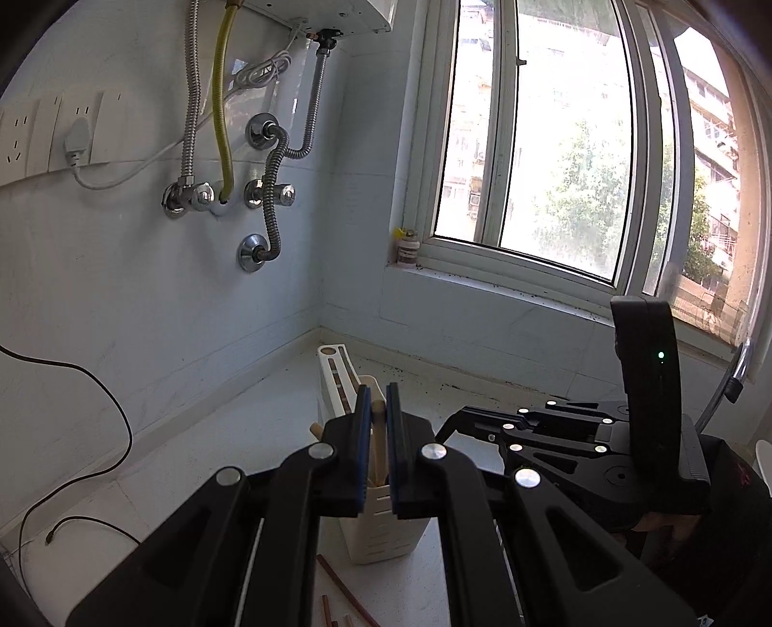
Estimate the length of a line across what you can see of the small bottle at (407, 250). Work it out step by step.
True size ≈ 8.1 cm
Edge pixels: (406, 267), (410, 229)
Size in the image = √((410 − 406)² + (267 − 229)²) = 38 px
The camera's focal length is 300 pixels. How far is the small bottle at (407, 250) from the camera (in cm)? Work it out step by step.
Depth = focal length × true size ÷ size in the image = 300 × 8.1 ÷ 38 = 63.9 cm
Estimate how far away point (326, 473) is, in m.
0.07
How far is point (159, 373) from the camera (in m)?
0.34
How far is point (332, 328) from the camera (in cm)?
71.6
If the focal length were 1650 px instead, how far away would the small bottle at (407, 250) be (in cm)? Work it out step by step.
Depth = focal length × true size ÷ size in the image = 1650 × 8.1 ÷ 38 = 351.7 cm
